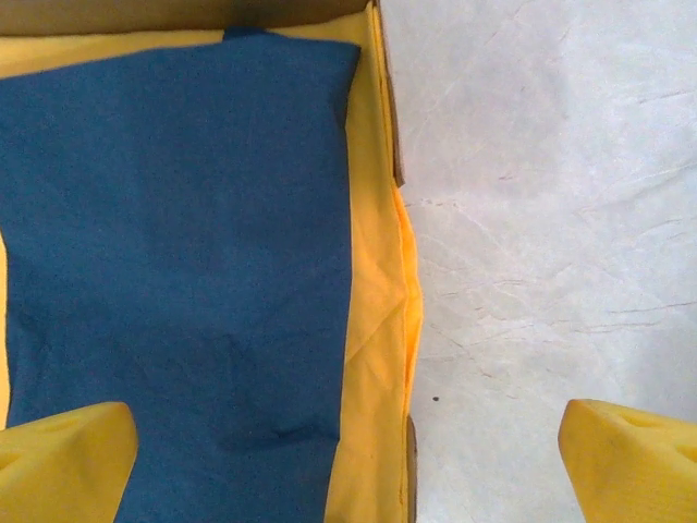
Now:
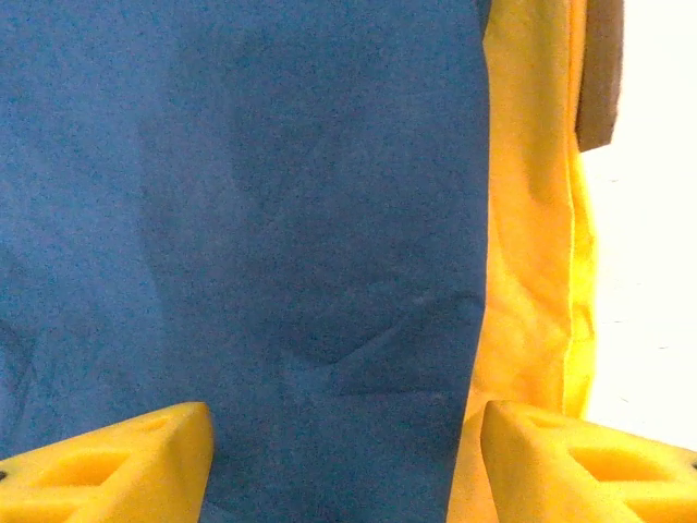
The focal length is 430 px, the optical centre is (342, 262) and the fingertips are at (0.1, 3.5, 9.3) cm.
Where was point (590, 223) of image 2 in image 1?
[410, 229]
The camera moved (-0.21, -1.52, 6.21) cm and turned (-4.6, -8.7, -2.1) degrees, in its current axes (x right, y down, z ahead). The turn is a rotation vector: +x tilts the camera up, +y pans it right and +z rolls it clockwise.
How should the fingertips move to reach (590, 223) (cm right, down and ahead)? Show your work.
In image 1: (410, 229)
Lens distortion: small
With the camera's turn undone = (410, 229) rotated by (4.6, 8.7, 2.1) degrees = (482, 196)
Parallax in x = 482 - 590 = -108 px
Pixels from centre = 482 - 342 = 140 px
Depth = (focal length · move right - pixels from centre · move ahead) / parallax = (430 · (-0.21) - 140 · 6.21) / (-108) = (-90.3 - 869.4) / (-108) = -959.7 / (-108) = 8.9 cm
Right of the camera = (x - centre x) · depth / focal length = (590 - 342) · 8.9 / 430 = 5.1 cm
Down from the camera = (y - centre y) · depth / focal length = (223 - 262) · 8.9 / 430 = -0.8 cm
Offset = (right, down, depth) - fingertips = (5.1, -0.8, 8.9) - (0.1, 3.5, 9.3) = (5.0, -4.3, -0.4) cm
Between the fingers? no
